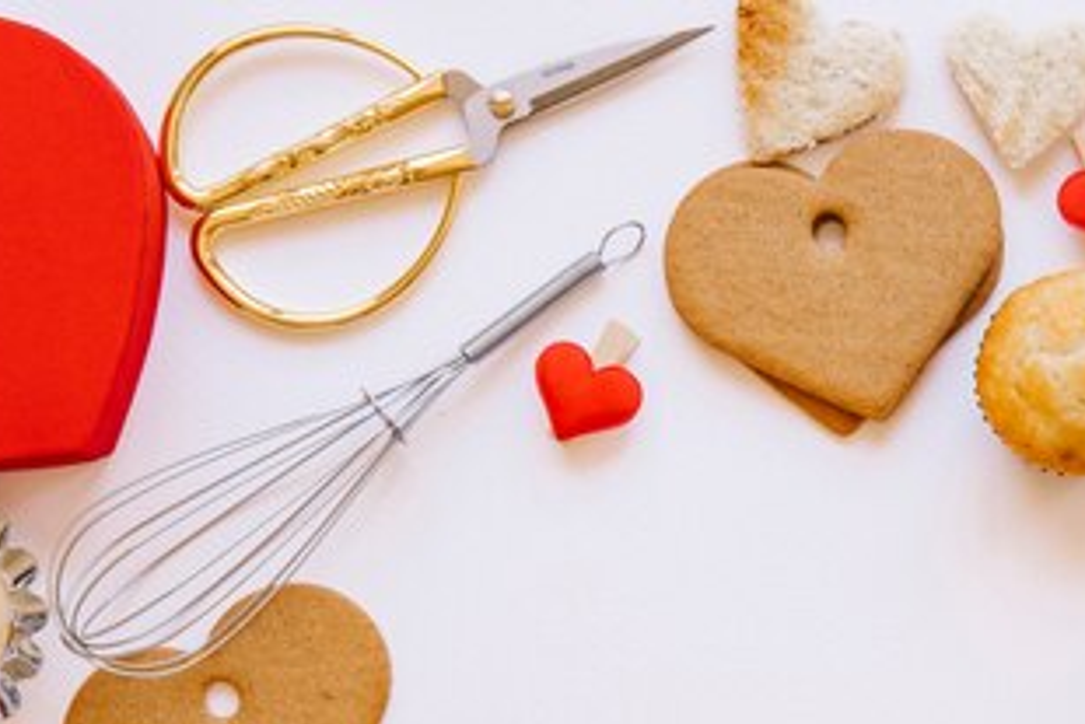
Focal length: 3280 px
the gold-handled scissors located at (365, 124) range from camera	84.0 centimetres.
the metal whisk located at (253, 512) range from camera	84.9 centimetres.
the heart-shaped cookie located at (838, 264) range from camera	84.2 centimetres.
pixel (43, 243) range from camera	82.4 centimetres.
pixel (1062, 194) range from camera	83.7 centimetres.
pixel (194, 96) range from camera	84.6 centimetres.
